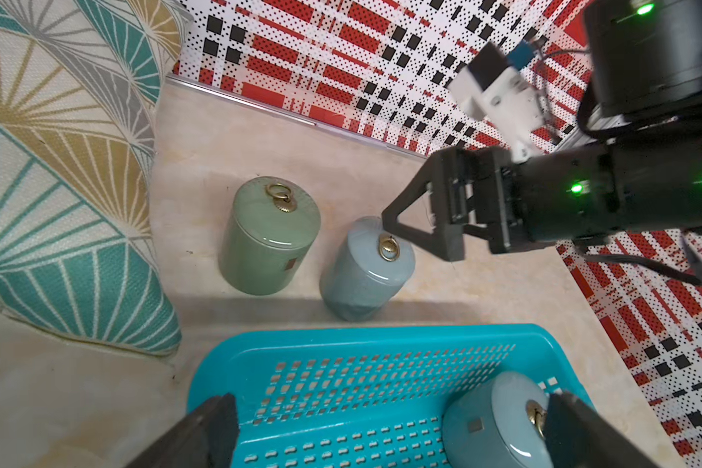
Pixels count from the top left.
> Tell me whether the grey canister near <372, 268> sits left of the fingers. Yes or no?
Yes
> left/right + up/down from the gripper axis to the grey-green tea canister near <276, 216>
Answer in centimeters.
10.1 cm to the left, then 4.4 cm down
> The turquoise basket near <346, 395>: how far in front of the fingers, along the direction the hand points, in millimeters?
Around 132 mm
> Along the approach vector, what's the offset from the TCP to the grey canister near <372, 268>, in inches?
Around 8.3 in
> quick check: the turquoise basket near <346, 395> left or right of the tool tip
Left
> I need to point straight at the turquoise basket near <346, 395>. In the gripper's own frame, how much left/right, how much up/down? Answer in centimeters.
3.6 cm to the left, then 16.6 cm down
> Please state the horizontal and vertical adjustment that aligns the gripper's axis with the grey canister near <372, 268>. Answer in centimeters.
1.6 cm to the left, then 9.8 cm down
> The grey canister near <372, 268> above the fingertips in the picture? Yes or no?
Yes
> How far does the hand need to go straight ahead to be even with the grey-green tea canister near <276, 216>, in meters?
Around 0.209 m
